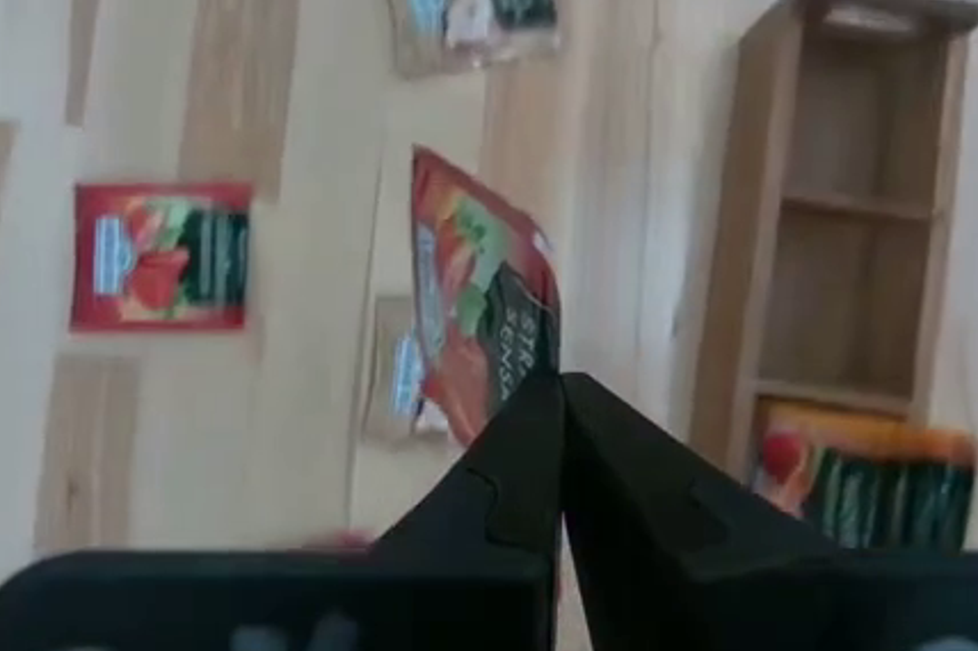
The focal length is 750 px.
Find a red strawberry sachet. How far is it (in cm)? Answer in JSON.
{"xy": [161, 231], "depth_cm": 32.3}
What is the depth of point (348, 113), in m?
0.34
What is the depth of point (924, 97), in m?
0.31
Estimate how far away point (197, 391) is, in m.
0.32
